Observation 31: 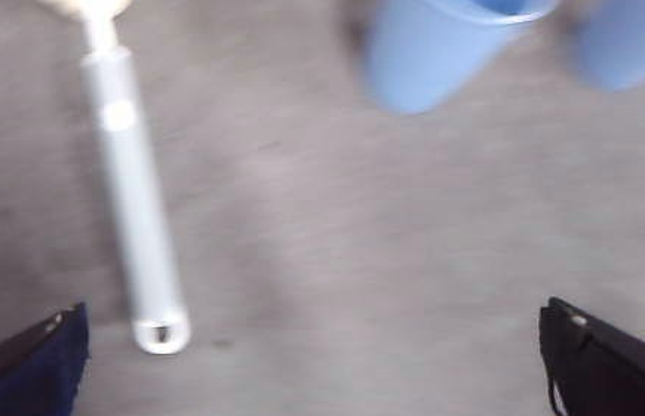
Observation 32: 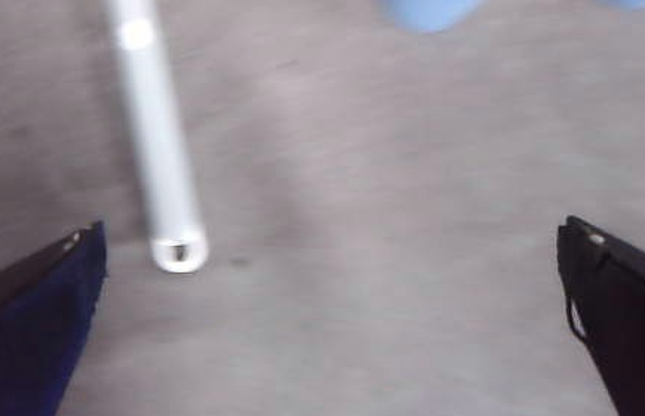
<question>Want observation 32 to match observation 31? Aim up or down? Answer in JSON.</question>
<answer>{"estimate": "up"}</answer>
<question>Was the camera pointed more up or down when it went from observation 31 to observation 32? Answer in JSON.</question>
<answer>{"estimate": "down"}</answer>
